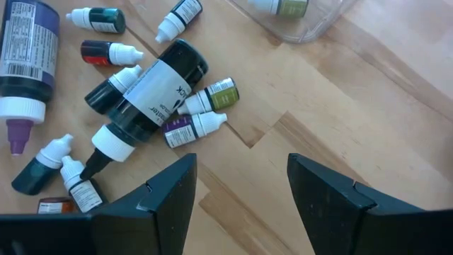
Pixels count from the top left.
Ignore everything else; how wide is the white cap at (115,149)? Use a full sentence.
The estimated width of the white cap at (115,149) is 0.014 meters.
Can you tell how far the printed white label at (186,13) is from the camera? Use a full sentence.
The scene depth at the printed white label at (186,13) is 0.190 meters.
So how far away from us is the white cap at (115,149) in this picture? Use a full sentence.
Relative to the camera, the white cap at (115,149) sits at a depth of 0.155 meters.
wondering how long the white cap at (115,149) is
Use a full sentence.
A ruler laid along the white cap at (115,149) would read about 0.026 meters.
